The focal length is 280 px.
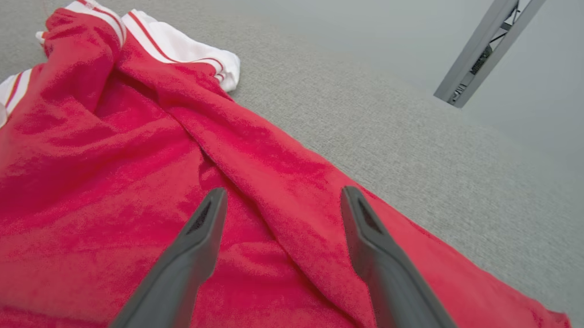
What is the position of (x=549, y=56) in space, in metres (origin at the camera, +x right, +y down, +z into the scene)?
(0.446, -0.185, 0.488)

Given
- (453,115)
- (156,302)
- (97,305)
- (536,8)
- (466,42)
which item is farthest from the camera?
(466,42)

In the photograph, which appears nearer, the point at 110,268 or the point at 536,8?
the point at 110,268

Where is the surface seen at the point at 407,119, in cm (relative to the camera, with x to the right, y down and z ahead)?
(11.3, -4.4, 28.5)

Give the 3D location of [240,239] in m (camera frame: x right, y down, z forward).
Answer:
(-0.027, 0.040, 0.151)

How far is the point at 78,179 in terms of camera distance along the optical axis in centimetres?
14.5

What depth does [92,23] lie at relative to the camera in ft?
0.583

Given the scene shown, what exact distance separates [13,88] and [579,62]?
74.2 centimetres

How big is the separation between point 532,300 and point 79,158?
25.7cm

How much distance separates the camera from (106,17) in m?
0.190

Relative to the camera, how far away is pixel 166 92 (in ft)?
0.610

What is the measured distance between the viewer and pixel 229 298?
5.10 inches

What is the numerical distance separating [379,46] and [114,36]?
55.7 cm

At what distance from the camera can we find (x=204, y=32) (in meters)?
0.310

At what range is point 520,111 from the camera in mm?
560

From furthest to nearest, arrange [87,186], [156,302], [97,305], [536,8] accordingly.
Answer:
[536,8], [87,186], [97,305], [156,302]

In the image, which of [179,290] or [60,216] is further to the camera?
[60,216]

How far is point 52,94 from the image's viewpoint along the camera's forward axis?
15.0 centimetres

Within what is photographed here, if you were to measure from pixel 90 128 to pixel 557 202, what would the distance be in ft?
1.212

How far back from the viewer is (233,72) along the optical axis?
237mm

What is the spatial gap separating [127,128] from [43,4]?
0.812 ft

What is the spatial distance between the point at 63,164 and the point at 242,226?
9.7 cm

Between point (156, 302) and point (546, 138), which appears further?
point (546, 138)
